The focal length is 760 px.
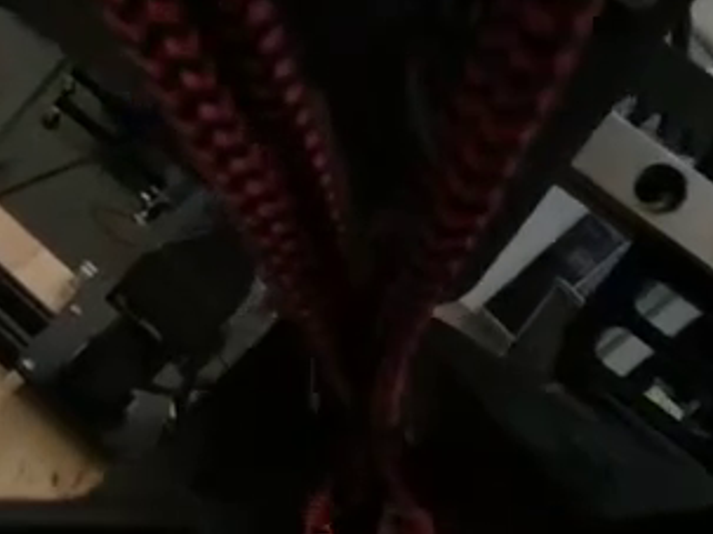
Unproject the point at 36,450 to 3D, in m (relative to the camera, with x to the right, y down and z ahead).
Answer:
(-0.223, 0.127, 0.520)

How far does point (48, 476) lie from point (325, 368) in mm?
490

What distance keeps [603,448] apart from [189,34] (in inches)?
2.00

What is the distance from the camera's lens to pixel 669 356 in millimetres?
129

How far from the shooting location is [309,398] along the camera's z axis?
8.6cm

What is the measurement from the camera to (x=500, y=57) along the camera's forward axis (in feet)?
0.218

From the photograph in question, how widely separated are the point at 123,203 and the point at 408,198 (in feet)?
10.882

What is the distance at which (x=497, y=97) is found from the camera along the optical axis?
0.069 meters

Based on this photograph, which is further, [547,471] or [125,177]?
[125,177]

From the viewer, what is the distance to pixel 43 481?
1.658ft

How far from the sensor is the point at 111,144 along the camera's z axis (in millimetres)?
3246

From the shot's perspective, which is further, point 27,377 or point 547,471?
point 27,377

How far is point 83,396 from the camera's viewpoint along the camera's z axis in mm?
564

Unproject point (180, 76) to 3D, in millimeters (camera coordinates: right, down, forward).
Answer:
(-15, -17, 64)

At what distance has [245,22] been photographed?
0.064 metres

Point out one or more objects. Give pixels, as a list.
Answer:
- red strands [187, 64]

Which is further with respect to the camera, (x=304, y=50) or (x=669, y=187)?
(x=669, y=187)

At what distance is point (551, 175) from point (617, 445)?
4.1cm
